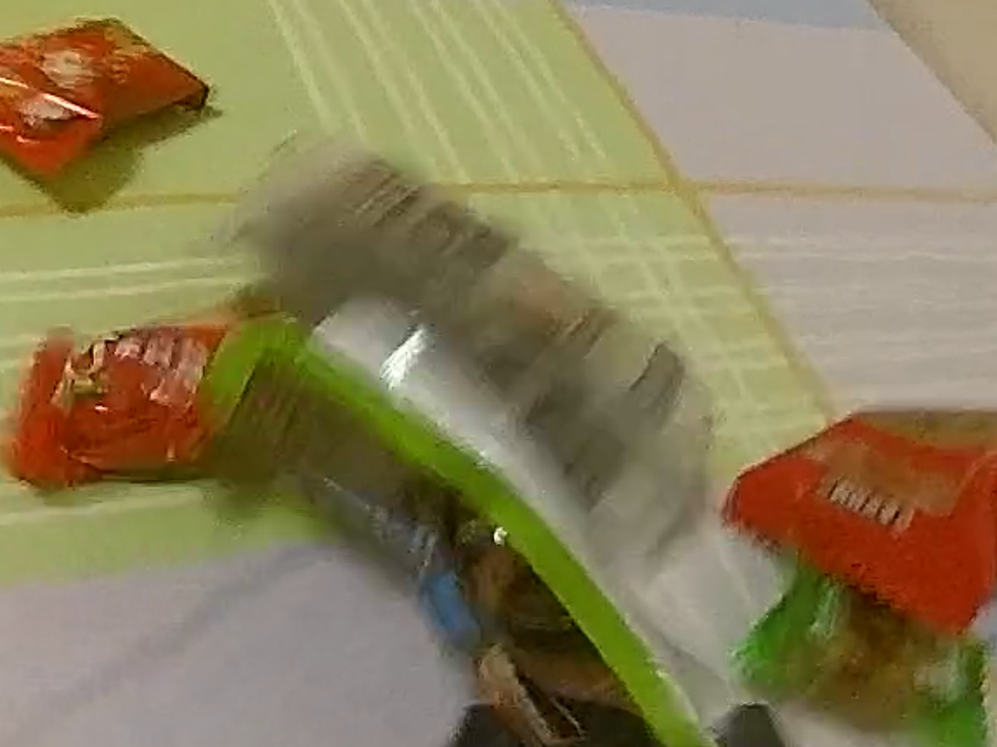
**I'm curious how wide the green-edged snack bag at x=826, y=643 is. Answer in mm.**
19 mm

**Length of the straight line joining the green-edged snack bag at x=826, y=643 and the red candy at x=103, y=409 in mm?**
114 mm

